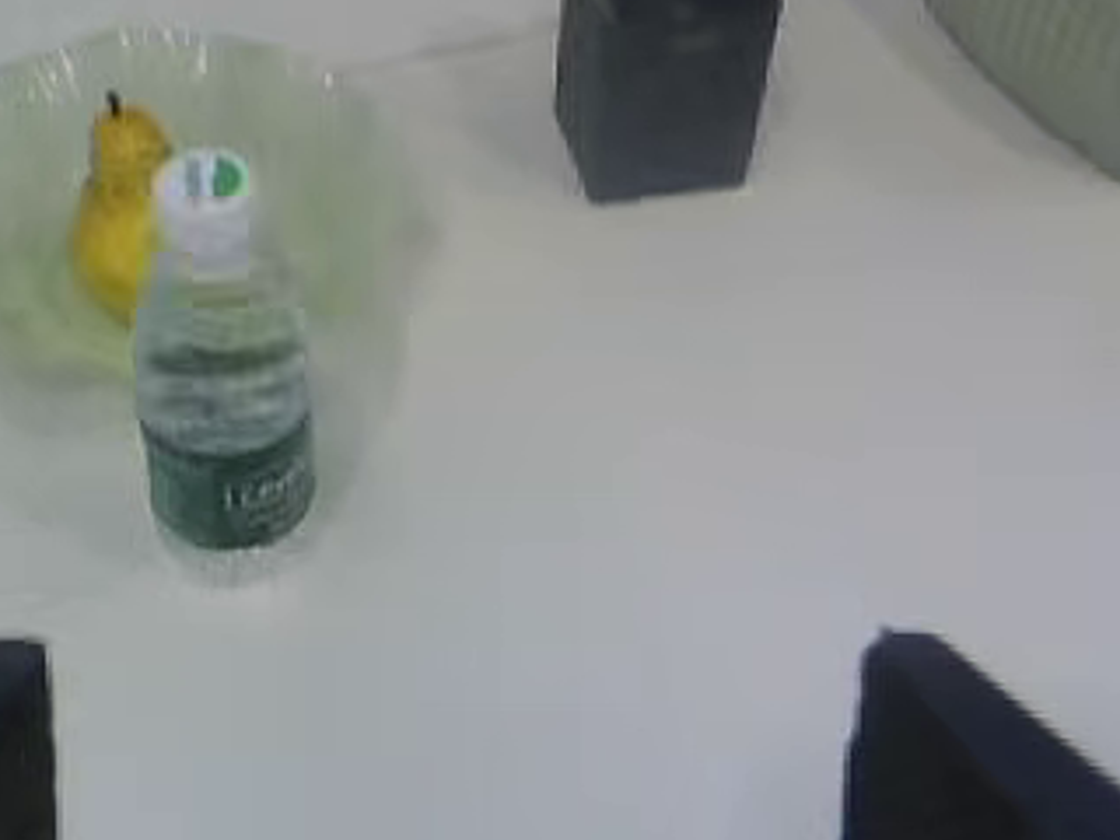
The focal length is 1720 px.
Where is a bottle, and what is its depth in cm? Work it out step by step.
Location: (218, 344)
Edges: (138, 370), (306, 359)
Size in the image = sqrt((306 - 138)^2 + (370 - 359)^2) = 168 px
Actual size: about 5.5 cm
Distance from the camera = focal length * actual size / size in the image = 1720 * 5.5 / 168 = 56.3 cm
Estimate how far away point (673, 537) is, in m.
0.647
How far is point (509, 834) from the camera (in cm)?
56.3
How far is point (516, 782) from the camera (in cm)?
57.7
